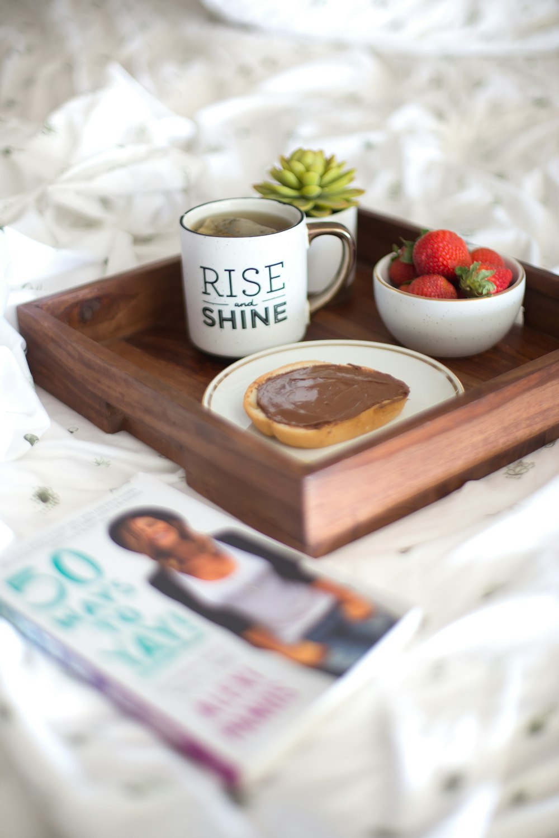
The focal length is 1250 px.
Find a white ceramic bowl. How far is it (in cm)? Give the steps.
Pixel: (446, 315)
Endpoints: (378, 312), (515, 317)
Size in pixels = sqrt((515 - 378)**2 + (317 - 312)**2) = 137 px
Real size ~ 9.4 cm
Distance from the camera = focal length * real size / size in pixels = 1250 * 9.4 / 137 = 85.8 cm
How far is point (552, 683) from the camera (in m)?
0.658
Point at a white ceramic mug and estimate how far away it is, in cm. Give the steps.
Pixel: (254, 276)
Endpoints: (189, 325), (336, 223)
Size in pixels = sqrt((336 - 189)**2 + (325 - 223)**2) = 179 px
Real size ~ 12.3 cm
Distance from the camera = focal length * real size / size in pixels = 1250 * 12.3 / 179 = 85.9 cm
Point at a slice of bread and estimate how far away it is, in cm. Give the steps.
Pixel: (317, 414)
Endpoints: (245, 407), (407, 395)
Size in pixels = sqrt((407 - 245)**2 + (407 - 395)**2) = 162 px
Real size ~ 10.1 cm
Distance from the camera = focal length * real size / size in pixels = 1250 * 10.1 / 162 = 77.9 cm
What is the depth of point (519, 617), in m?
0.686
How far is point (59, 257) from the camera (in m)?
0.974
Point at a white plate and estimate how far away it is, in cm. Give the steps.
Pixel: (358, 353)
Endpoints: (204, 393), (453, 375)
Size in pixels = sqrt((453 - 204)**2 + (393 - 375)**2) = 250 px
Real size ~ 16.5 cm
Distance from the camera = focal length * real size / size in pixels = 1250 * 16.5 / 250 = 82.5 cm
